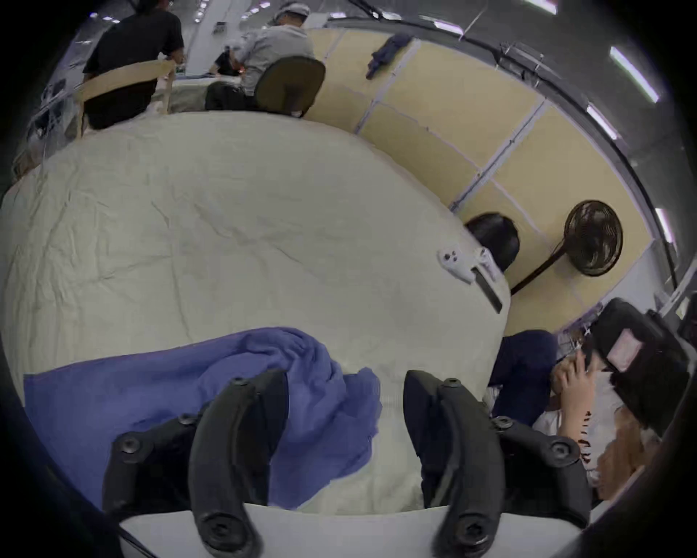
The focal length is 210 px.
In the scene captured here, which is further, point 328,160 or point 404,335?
point 328,160

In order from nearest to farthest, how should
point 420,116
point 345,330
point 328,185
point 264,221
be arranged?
point 345,330 < point 264,221 < point 328,185 < point 420,116

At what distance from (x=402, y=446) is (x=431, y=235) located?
1.821 ft

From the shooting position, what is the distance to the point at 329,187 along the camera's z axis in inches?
18.23

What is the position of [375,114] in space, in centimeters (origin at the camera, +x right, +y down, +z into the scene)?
(19.9, -125.7, 123.1)

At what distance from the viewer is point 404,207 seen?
61.0 cm

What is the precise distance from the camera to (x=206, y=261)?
8.71 inches

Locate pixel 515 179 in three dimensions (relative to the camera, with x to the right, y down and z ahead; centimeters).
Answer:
(89.9, -54.4, 78.6)

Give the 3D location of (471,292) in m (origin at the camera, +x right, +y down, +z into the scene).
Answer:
(0.340, 0.034, 0.512)

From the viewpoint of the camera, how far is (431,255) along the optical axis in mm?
510

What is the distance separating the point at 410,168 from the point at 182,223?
133.0 centimetres

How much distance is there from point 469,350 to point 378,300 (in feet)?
0.784

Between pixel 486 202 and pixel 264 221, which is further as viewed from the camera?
pixel 486 202

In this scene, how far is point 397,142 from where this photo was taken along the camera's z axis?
1.196 metres

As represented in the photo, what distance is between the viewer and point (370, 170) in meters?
0.683

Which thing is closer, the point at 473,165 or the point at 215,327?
the point at 215,327

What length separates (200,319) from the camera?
0.604 ft

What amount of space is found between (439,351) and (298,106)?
138.2cm

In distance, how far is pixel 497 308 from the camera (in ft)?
1.788

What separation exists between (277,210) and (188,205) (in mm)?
154

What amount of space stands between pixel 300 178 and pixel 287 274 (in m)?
0.273

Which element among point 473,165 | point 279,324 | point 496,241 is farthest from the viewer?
point 473,165

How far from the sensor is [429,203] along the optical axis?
2.657ft
